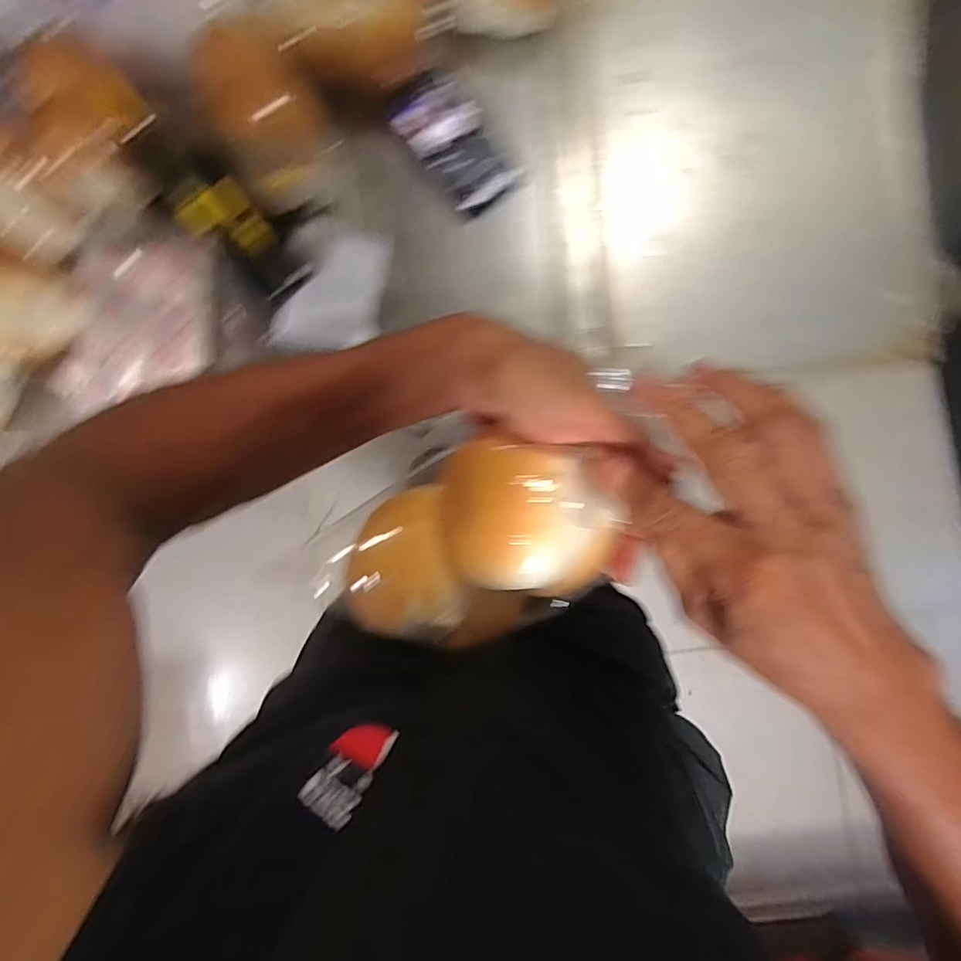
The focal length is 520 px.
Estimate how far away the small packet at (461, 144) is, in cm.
57.2
